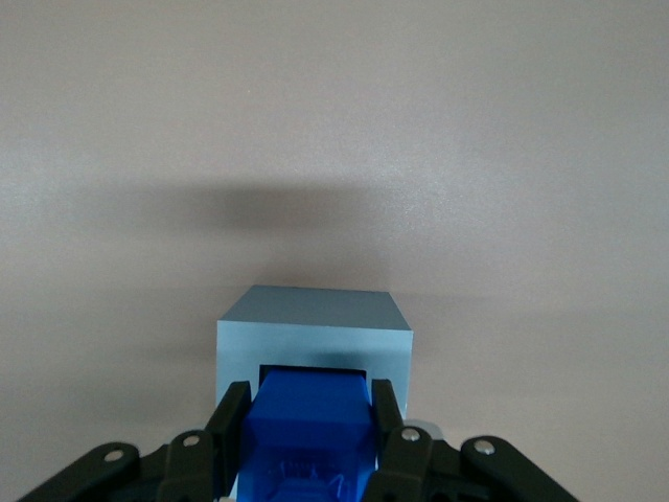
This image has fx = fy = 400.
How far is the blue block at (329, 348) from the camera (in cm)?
18.3
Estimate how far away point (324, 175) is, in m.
0.252
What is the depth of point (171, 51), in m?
0.242
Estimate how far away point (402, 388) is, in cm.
18.6
